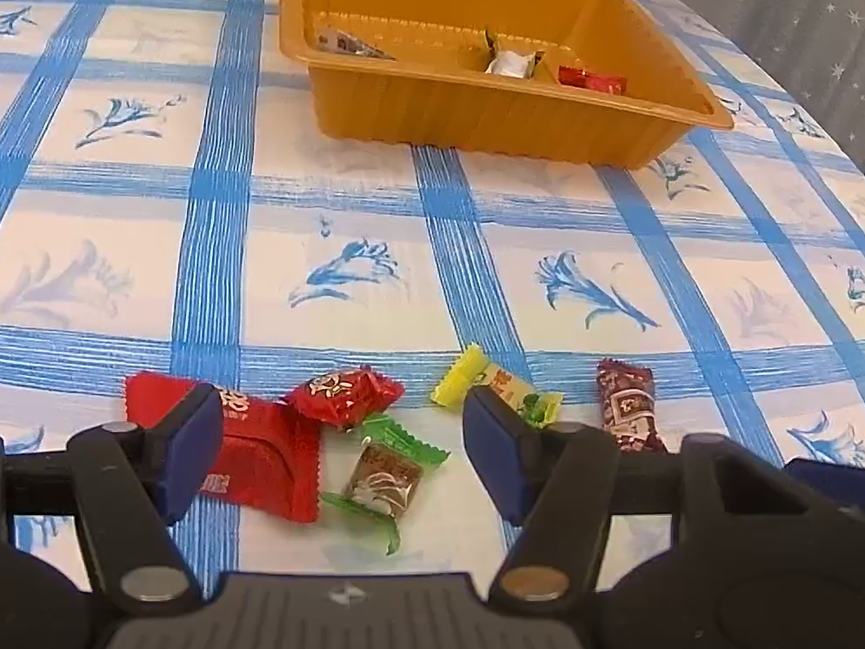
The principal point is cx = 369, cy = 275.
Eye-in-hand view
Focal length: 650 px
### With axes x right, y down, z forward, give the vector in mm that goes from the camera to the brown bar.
(110, 65, 229)

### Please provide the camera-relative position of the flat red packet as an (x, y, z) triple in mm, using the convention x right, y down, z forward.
(-23, 66, 185)

